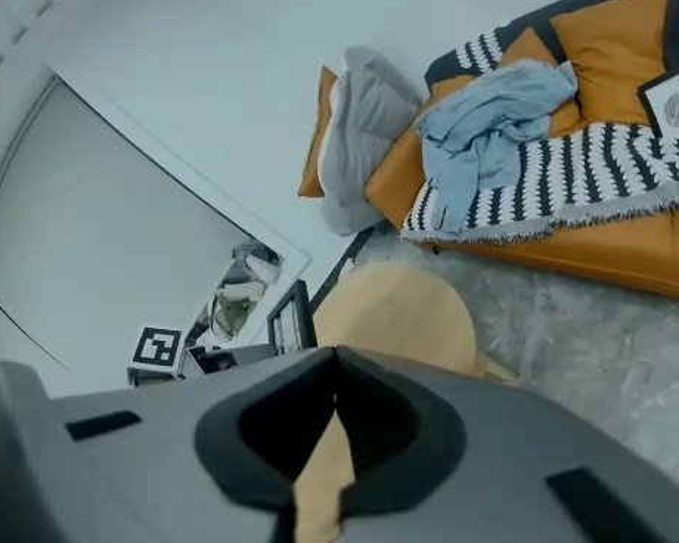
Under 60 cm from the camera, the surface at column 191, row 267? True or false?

false

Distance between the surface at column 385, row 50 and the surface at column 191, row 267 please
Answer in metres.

approximately 1.720 m

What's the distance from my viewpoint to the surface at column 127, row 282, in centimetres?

approximately 119.5 cm

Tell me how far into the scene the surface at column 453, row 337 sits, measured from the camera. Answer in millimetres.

approximately 357 mm

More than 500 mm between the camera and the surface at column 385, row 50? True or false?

true

